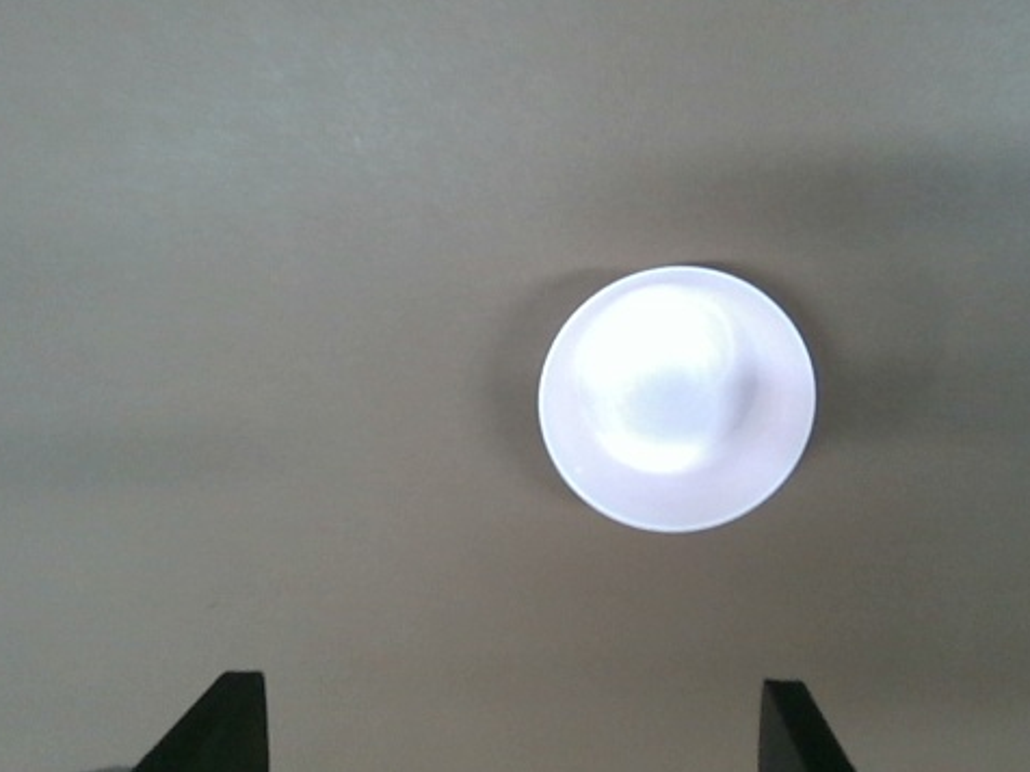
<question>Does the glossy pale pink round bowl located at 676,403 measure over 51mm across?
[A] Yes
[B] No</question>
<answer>A</answer>
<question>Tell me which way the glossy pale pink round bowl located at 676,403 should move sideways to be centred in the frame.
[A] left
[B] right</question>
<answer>A</answer>
